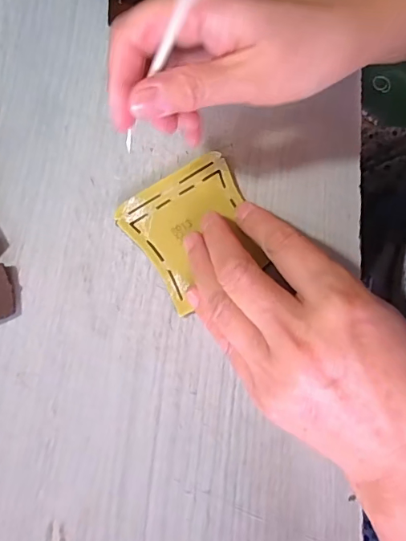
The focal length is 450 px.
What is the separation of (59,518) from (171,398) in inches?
3.08

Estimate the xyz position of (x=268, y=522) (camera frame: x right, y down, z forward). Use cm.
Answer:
(3.2, 12.2, 25.3)

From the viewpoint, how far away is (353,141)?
28.2 centimetres

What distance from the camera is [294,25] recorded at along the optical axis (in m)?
0.184

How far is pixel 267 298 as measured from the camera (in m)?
0.212

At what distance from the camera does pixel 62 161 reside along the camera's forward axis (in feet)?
0.887

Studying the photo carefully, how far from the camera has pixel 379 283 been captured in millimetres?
361

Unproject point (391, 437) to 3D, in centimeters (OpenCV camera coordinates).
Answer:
(8.0, 6.8, 21.3)

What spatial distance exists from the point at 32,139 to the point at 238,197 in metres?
0.136

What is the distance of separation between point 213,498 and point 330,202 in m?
0.174

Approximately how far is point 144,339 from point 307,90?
16.0cm

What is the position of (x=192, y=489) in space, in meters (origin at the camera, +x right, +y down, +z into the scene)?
(-0.007, 0.107, 0.252)

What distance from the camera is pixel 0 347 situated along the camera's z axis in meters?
0.256

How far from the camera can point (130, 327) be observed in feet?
0.856

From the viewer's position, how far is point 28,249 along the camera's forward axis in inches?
10.34

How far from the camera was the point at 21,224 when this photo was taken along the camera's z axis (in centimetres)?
26.4

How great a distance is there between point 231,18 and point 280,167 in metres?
0.114

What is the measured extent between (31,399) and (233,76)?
0.200 m
